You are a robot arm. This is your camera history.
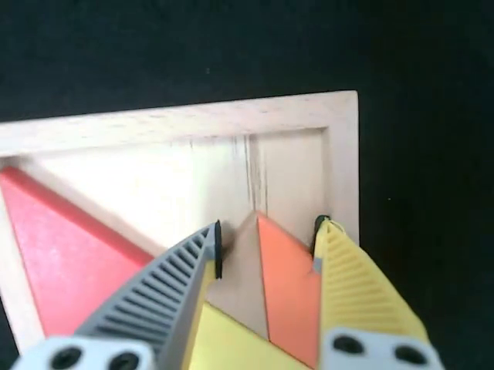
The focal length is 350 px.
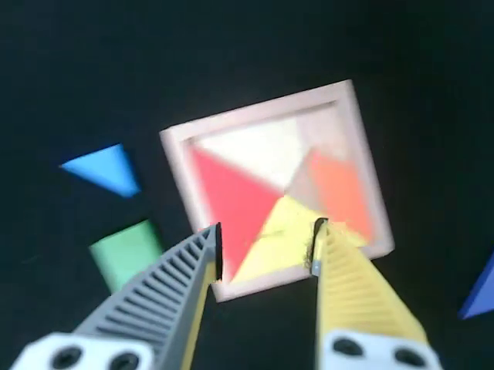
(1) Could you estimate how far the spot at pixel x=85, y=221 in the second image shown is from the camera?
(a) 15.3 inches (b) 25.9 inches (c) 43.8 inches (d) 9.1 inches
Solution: d
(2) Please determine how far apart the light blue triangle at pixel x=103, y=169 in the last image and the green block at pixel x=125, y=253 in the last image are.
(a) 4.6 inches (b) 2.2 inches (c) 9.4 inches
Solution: b
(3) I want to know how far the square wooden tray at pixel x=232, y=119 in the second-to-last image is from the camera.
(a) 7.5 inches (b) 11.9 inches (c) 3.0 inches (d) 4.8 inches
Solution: d
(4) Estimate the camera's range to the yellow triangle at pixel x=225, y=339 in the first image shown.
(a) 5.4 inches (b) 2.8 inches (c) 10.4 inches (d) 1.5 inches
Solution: a
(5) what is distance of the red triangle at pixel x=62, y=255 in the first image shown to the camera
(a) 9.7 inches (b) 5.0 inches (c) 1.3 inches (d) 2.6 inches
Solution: b
